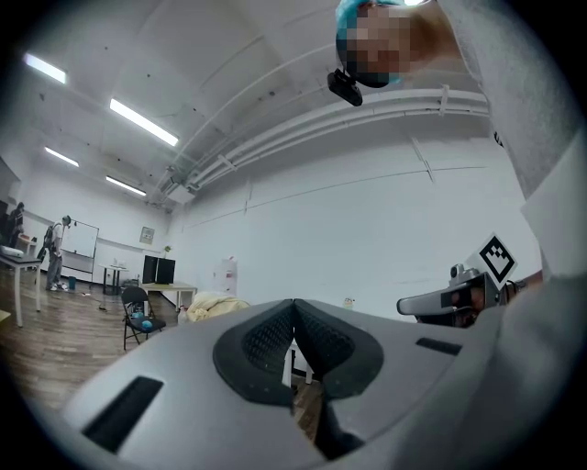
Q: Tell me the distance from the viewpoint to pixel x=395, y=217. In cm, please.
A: About 116.1 centimeters
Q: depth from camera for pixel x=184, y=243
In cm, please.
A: About 312.9 centimeters
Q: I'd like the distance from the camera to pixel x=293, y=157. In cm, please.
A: About 201.8 centimeters
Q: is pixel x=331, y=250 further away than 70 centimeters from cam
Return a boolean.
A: True
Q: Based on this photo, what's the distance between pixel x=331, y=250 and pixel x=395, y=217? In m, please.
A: About 0.721 meters
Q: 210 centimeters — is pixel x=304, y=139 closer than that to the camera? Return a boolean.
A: True
